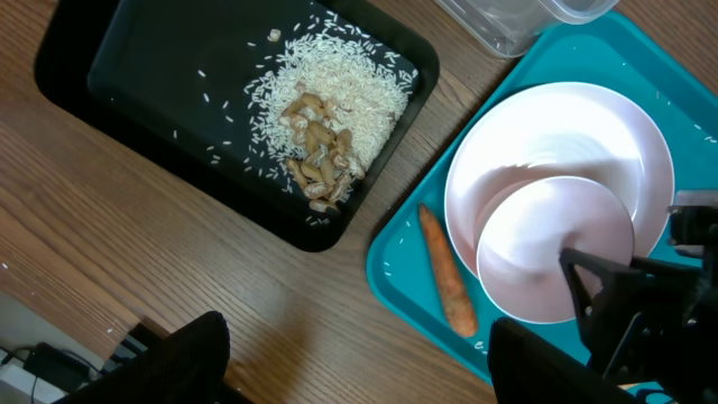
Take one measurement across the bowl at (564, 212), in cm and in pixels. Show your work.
True size: about 13.0 cm
Opposite edges: (494, 303), (607, 190)
Apparent size = sqrt((607 - 494)^2 + (303 - 190)^2) = 160 px
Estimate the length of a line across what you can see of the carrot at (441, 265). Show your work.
True size: about 12.3 cm
Opposite edges: (419, 206), (468, 337)
Apparent size = sqrt((468 - 419)^2 + (337 - 206)^2) = 140 px
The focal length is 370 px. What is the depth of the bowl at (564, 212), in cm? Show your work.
Depth = focal length * true size / apparent size = 370 * 13.0 / 160 = 30.1 cm
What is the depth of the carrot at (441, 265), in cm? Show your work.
Depth = focal length * true size / apparent size = 370 * 12.3 / 140 = 32.5 cm
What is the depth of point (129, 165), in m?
0.33
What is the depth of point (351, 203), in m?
0.32
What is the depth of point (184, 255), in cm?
34.2
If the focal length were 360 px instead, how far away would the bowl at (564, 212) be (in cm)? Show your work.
Depth = focal length * true size / apparent size = 360 * 13.0 / 160 = 29.2 cm
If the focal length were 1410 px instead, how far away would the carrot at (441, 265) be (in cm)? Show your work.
Depth = focal length * true size / apparent size = 1410 * 12.3 / 140 = 123.9 cm
